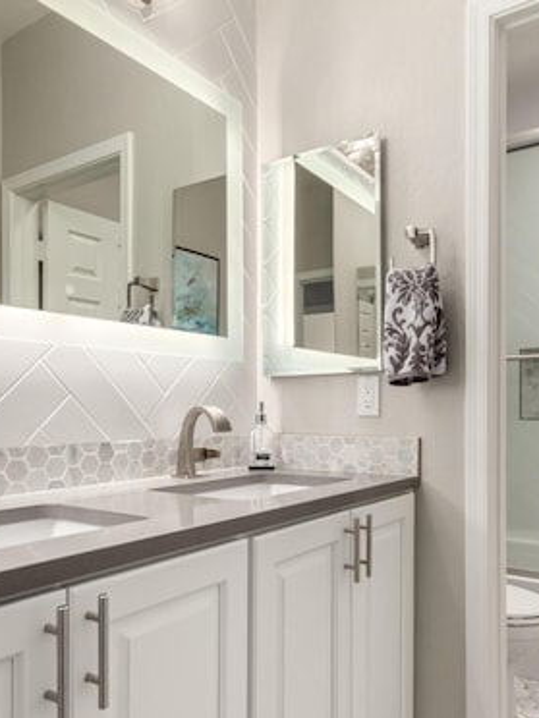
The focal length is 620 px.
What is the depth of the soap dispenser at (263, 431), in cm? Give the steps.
Edge pixels: (261, 400), (261, 470)
True size ≈ 21.3 cm
Size in pixels = 470 − 400 = 70 px
Depth = focal length × true size ÷ size in pixels = 620 × 21.3 ÷ 70 = 188.7 cm
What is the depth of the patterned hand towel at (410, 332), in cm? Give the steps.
Edge pixels: (410, 268), (416, 382)
True size ≈ 29.2 cm
Size in pixels = √((416 − 410)² + (382 − 268)²) = 114 px
Depth = focal length × true size ÷ size in pixels = 620 × 29.2 ÷ 114 = 158.8 cm
